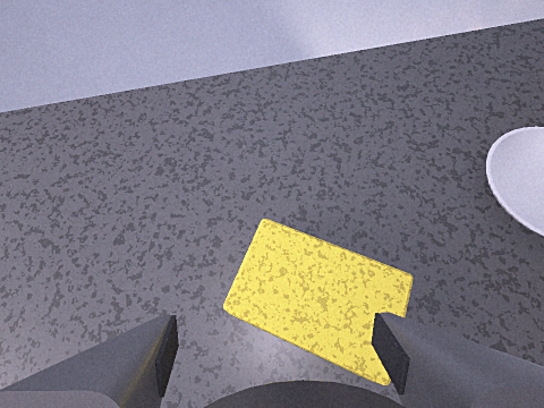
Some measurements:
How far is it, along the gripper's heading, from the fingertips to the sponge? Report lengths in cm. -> Roughly 7.4 centimeters ahead of the tips.
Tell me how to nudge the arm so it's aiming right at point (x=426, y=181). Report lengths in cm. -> Shift 14.6 centimeters right and 2.0 centimeters up.
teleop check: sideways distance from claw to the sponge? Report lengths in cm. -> Something like 3.5 centimeters right.
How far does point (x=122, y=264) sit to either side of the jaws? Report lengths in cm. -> 11.1 centimeters left, more or less.
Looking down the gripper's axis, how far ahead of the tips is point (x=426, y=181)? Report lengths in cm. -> Roughly 16.3 centimeters ahead of the tips.
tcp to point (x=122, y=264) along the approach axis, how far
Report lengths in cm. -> 12.9 centimeters from the fingertips.
